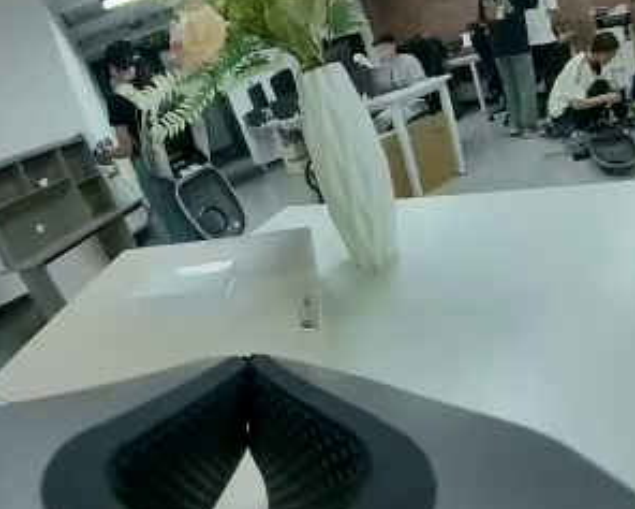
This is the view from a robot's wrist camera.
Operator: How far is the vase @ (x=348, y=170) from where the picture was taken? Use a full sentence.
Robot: Along the camera's viewing axis, the vase @ (x=348, y=170) is 0.29 metres out.
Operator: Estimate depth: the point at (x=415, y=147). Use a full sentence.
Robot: Relative to the camera, the point at (x=415, y=147) sits at a depth of 2.16 metres.
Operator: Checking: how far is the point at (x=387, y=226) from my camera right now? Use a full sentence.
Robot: The point at (x=387, y=226) appears at a camera distance of 0.33 metres.
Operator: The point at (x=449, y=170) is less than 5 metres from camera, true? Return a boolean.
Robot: True
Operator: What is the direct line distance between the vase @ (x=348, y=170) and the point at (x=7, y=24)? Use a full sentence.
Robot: distance from the vase @ (x=348, y=170) to the point at (x=7, y=24) is roughly 2.96 metres
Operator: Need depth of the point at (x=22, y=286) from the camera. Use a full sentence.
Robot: The camera is separated from the point at (x=22, y=286) by 1.92 metres.
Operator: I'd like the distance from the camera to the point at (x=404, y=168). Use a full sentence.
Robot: Relative to the camera, the point at (x=404, y=168) sits at a depth of 2.19 metres.
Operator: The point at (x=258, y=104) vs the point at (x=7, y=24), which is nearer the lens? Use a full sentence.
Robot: Between the point at (x=258, y=104) and the point at (x=7, y=24), the one that comes first in depth is the point at (x=7, y=24).
